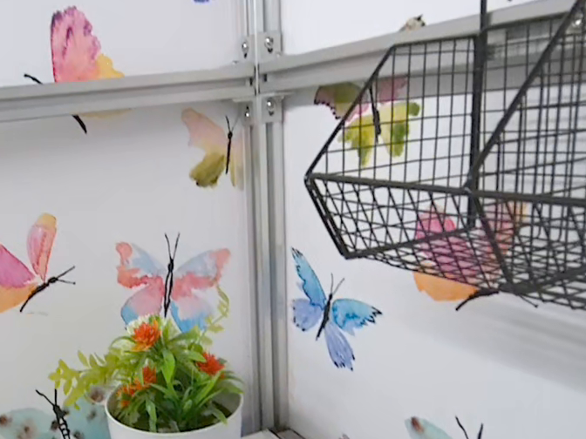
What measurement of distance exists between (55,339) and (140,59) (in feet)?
0.99

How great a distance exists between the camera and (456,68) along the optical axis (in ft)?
1.66

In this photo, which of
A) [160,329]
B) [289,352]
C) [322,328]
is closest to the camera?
[160,329]

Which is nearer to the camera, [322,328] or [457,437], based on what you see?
[457,437]

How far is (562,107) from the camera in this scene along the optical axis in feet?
1.48

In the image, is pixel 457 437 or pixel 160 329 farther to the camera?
pixel 457 437

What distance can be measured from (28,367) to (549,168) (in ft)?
1.62

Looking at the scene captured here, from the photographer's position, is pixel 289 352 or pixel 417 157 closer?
pixel 417 157

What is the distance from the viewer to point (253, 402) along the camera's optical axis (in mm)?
751

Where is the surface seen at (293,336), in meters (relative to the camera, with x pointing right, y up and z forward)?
(-0.004, -0.132, 0.731)

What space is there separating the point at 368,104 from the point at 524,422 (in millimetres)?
281

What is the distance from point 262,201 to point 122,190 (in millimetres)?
165

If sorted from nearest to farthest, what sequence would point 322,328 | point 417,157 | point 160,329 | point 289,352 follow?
point 160,329 → point 417,157 → point 322,328 → point 289,352

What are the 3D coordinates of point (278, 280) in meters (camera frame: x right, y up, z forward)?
(-0.022, -0.069, 0.728)

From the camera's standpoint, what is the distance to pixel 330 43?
63.1 centimetres

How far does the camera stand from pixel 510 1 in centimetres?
48.3

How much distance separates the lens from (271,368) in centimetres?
74.4

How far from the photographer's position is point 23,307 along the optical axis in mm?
581

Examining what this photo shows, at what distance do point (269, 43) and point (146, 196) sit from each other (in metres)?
0.20

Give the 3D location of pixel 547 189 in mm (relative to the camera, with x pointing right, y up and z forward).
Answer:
(156, 15, 467)

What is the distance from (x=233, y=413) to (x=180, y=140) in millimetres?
294

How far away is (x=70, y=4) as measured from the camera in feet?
1.93

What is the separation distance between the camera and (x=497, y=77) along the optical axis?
47.2 centimetres
